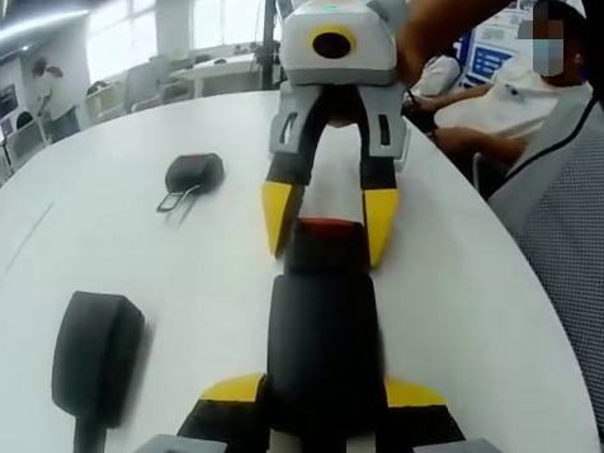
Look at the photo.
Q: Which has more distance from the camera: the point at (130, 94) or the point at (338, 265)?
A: the point at (130, 94)
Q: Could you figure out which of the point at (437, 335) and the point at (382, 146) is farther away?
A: the point at (382, 146)
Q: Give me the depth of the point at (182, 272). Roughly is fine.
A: approx. 0.18 metres
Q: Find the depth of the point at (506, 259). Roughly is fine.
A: approx. 0.18 metres
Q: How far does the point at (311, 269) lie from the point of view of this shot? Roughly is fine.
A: approx. 0.15 metres
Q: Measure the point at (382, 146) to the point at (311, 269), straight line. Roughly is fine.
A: approx. 0.09 metres
